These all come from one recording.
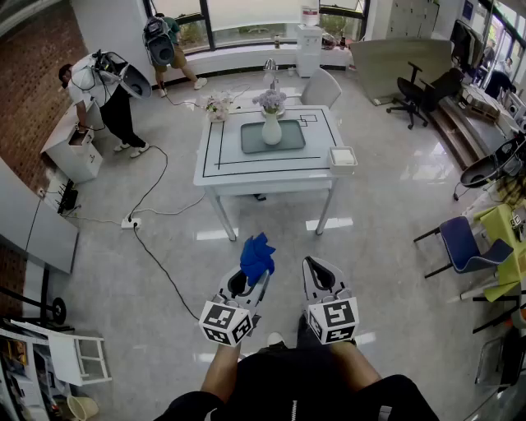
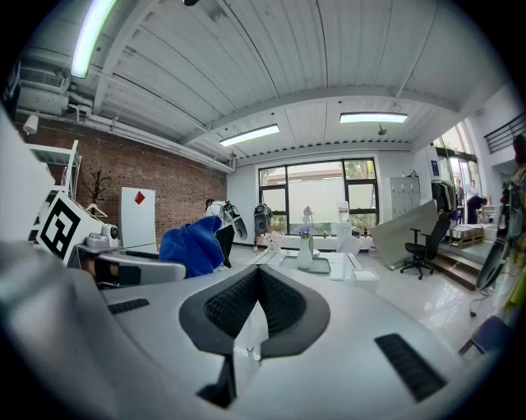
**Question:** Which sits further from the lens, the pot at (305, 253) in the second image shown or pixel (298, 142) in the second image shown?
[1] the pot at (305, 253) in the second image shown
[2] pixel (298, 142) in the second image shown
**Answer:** [2] pixel (298, 142) in the second image shown

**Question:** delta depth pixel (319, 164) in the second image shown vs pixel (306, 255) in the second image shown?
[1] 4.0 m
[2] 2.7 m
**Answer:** [2] 2.7 m

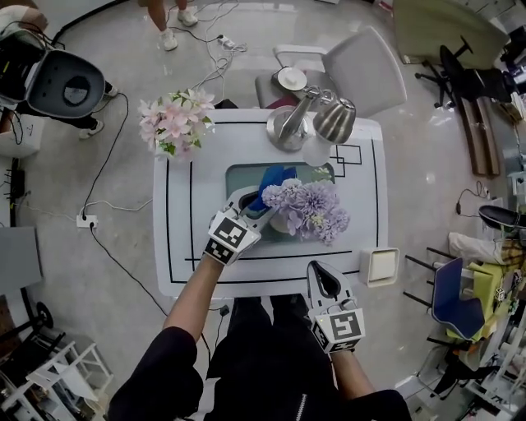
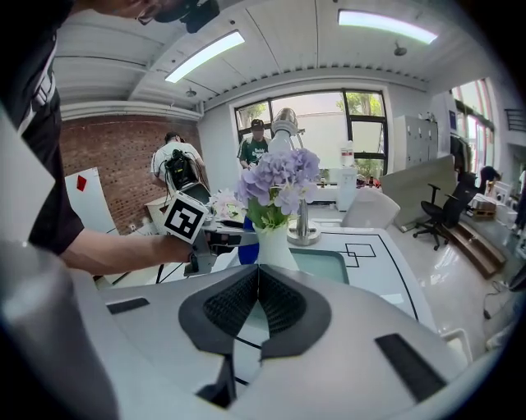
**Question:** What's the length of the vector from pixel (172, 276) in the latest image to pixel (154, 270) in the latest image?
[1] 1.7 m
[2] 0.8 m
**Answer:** [1] 1.7 m

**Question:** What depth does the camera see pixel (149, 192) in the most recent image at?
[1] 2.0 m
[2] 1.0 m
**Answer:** [1] 2.0 m

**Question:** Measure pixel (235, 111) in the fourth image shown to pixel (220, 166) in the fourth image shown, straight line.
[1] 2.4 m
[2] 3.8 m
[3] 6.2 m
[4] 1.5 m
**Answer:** [4] 1.5 m

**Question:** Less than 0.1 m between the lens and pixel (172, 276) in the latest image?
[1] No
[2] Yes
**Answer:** [1] No

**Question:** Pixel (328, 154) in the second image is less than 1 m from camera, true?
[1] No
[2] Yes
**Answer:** [1] No

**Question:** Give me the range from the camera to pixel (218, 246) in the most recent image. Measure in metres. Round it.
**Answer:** 0.2 m

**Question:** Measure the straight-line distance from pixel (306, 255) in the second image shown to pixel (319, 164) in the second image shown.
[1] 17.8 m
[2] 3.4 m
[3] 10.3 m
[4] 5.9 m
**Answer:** [2] 3.4 m

